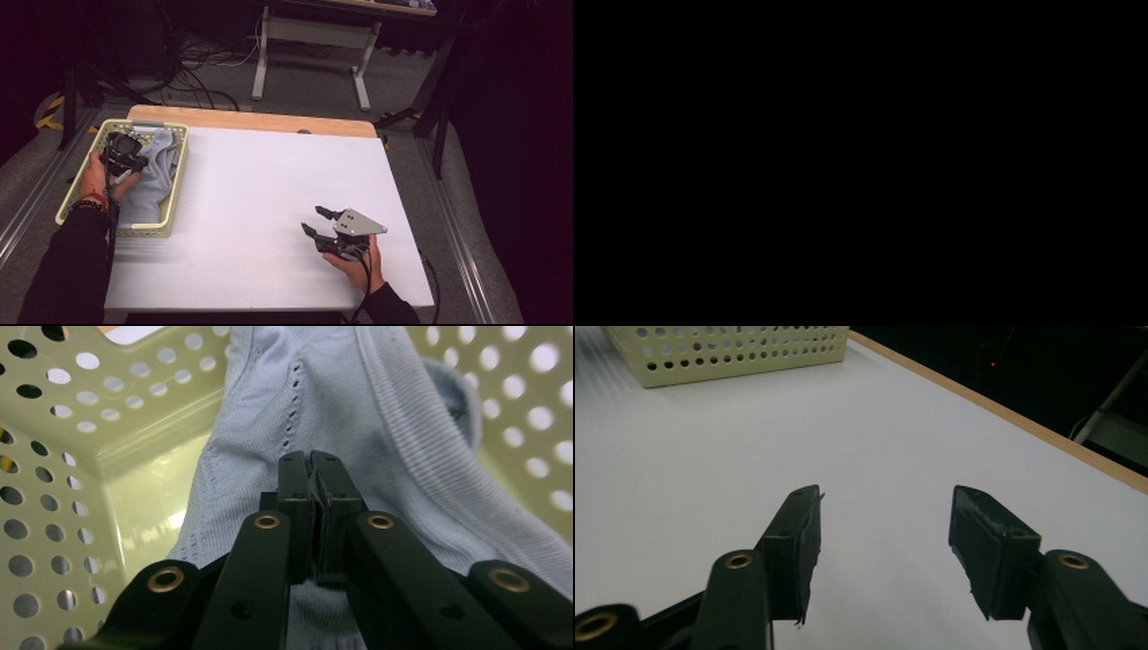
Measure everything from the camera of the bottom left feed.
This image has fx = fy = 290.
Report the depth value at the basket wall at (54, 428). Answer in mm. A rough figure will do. 149
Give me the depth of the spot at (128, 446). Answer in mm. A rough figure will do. 174
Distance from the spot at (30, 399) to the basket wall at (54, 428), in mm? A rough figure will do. 19
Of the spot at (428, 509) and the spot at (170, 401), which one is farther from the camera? spot at (170, 401)
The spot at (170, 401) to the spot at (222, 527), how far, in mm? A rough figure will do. 96
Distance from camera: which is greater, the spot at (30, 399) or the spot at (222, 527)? spot at (30, 399)
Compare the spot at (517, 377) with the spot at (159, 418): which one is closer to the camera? spot at (517, 377)
